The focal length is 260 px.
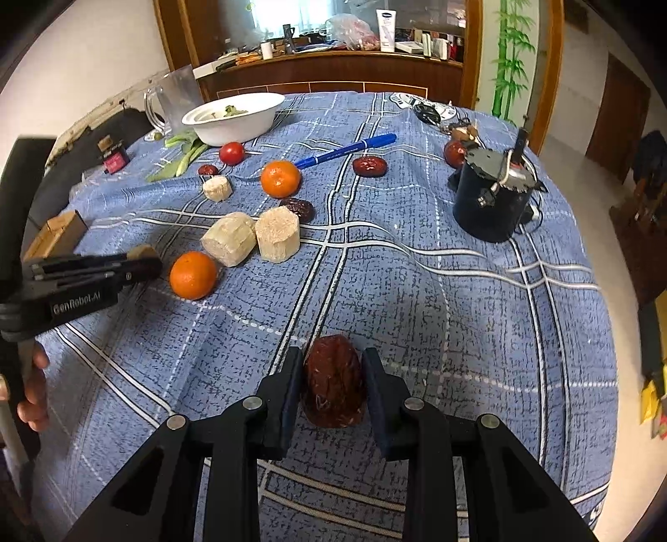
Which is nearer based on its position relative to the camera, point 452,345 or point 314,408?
point 314,408

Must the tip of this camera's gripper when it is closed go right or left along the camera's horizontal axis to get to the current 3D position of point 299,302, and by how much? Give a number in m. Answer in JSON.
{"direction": "left", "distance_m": 0.019}

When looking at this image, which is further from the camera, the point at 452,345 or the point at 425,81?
the point at 425,81

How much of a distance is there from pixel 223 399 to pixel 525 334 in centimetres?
17.9

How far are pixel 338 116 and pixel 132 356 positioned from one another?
0.389 metres

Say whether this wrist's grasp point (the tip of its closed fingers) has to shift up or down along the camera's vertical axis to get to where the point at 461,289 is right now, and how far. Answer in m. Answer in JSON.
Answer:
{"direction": "up", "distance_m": 0.035}

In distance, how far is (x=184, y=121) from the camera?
0.250m

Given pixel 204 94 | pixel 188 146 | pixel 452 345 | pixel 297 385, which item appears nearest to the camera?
pixel 297 385

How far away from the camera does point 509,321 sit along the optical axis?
0.126 m

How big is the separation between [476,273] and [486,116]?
399 mm

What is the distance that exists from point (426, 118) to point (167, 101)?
1.466ft

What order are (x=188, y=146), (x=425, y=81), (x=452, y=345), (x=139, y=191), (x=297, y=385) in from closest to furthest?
1. (x=297, y=385)
2. (x=452, y=345)
3. (x=139, y=191)
4. (x=188, y=146)
5. (x=425, y=81)

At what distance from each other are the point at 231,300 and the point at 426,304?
0.120m

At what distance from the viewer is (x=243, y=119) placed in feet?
0.837

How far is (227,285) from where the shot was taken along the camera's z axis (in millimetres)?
163

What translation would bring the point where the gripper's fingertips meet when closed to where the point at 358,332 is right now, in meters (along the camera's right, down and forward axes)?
(0.015, -0.012, 0.008)

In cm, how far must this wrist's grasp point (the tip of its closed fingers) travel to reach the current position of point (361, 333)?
2.1

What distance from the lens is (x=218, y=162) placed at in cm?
27.2

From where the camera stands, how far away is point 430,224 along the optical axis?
0.172 metres

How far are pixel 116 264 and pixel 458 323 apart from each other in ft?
0.733

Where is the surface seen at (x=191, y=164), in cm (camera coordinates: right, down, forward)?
(-19.4, -17.4, 29.1)

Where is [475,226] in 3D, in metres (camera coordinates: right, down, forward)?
(0.107, -0.045, 0.161)

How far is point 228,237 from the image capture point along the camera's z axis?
15.3cm

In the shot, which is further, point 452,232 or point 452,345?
point 452,232

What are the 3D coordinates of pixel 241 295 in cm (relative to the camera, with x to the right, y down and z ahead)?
(-5.6, 0.5, 15.8)

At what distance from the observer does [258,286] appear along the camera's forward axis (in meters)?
0.162

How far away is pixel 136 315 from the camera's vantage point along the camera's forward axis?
157 mm
